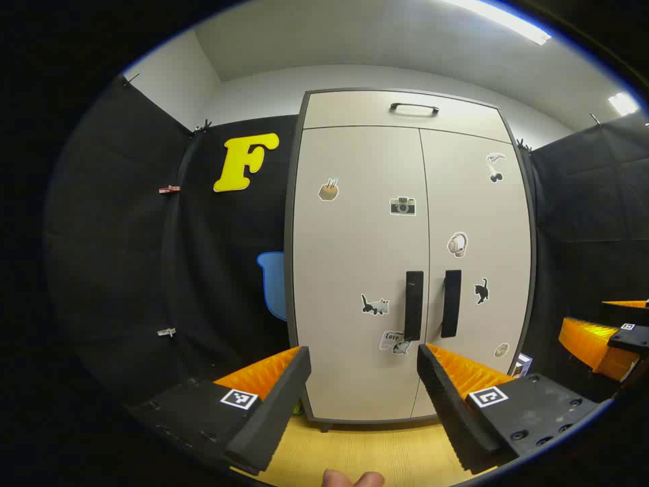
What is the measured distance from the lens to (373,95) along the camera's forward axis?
0.408m

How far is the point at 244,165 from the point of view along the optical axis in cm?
85.3

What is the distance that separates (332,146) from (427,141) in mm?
204

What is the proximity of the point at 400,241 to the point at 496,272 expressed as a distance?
21.8 cm

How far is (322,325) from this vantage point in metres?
0.389

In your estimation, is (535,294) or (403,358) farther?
(535,294)

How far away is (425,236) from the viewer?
36.5cm

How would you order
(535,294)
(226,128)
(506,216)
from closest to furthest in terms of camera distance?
(506,216)
(535,294)
(226,128)

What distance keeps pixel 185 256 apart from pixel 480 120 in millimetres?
1188

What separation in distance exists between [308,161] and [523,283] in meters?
0.544

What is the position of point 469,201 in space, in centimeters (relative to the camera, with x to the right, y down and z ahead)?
(28.2, -9.8, 35.0)

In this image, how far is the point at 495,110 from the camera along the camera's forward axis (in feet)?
1.109

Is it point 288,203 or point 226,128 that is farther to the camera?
point 226,128

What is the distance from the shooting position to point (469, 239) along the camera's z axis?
34.5 centimetres

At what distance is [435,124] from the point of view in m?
0.375

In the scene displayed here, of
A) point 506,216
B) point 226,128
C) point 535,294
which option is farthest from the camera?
point 226,128

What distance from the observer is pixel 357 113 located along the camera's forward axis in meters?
0.408

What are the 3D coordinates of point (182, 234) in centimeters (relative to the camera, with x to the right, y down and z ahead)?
(-65.2, -4.8, 82.9)

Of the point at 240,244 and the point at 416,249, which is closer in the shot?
the point at 416,249

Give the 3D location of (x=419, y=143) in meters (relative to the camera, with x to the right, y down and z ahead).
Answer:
(0.191, -0.244, 0.379)

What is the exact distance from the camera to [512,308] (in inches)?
12.12

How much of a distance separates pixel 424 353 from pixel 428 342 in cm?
29.5

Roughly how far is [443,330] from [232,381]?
1.162ft
